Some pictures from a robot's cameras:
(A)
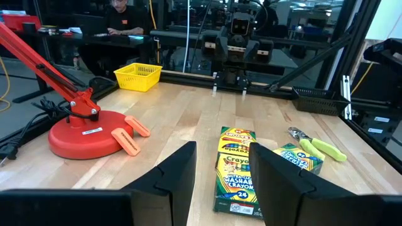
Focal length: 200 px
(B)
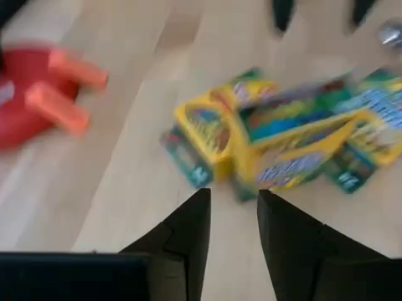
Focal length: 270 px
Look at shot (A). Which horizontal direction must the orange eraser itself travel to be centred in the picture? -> right
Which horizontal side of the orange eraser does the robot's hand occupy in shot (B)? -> right
